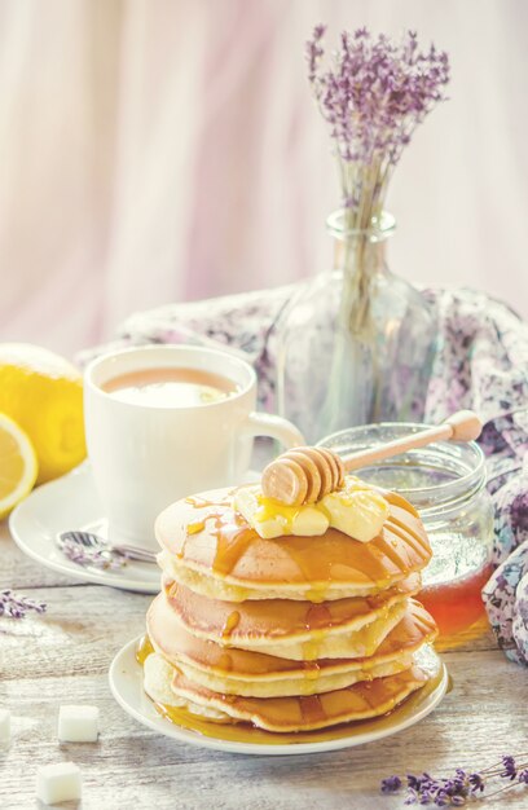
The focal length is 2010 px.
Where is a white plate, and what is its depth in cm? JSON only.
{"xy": [357, 731], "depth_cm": 90.4}
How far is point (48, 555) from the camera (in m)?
1.08
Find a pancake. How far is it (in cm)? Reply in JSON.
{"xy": [278, 669], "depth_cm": 89.2}
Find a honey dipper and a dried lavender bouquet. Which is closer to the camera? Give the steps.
Honey dipper: at (331, 467), depth ≈ 91.4 cm
Dried lavender bouquet: at (368, 290), depth ≈ 117.4 cm
Depths: 91.4 < 117.4
Answer: honey dipper
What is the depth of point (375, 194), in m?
1.15
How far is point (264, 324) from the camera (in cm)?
131.7
